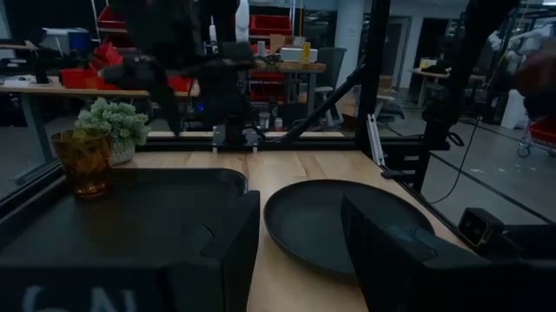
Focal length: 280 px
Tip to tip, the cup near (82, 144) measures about 13.5 cm.
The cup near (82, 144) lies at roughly 47.5 cm from the camera.
